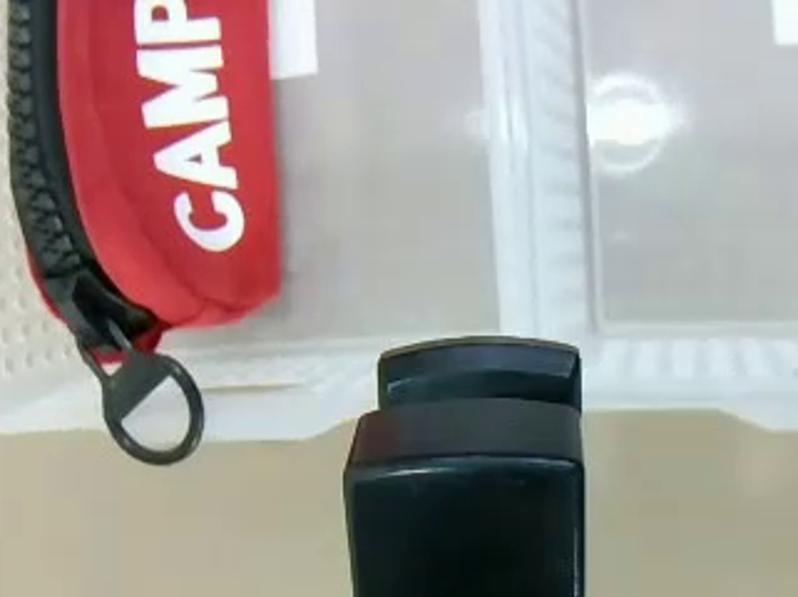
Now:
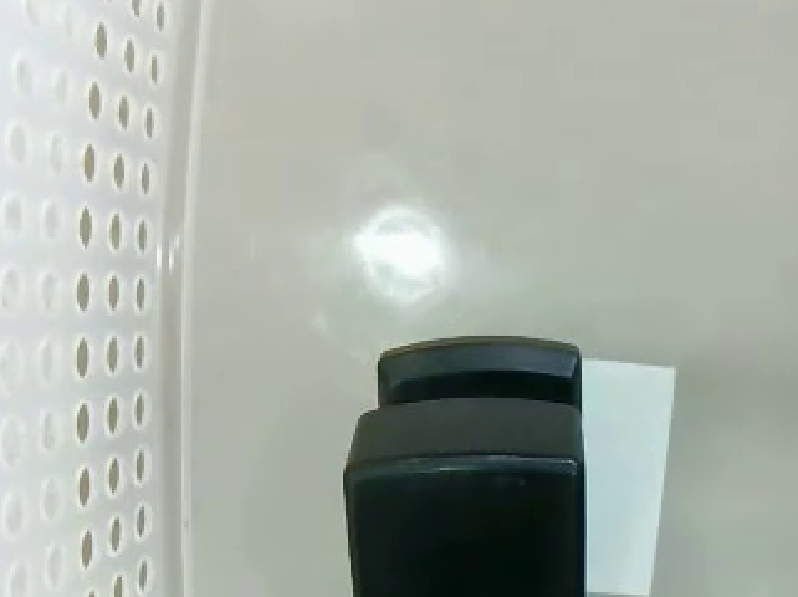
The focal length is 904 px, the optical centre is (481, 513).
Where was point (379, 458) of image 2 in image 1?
on the gripper
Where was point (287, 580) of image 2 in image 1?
[651, 51]
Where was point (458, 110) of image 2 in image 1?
out of view
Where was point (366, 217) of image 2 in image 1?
out of view
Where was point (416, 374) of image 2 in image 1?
on the gripper
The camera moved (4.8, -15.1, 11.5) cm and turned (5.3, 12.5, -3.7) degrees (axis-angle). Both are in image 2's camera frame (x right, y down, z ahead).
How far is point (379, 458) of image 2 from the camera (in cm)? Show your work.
In image 1: it moves with the camera, so can't triangulate
Depth ≈ 9.8 cm
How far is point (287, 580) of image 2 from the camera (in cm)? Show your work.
In image 1: (651, 51)
Lens distortion: too large to triangulate
Depth ≈ 19.9 cm
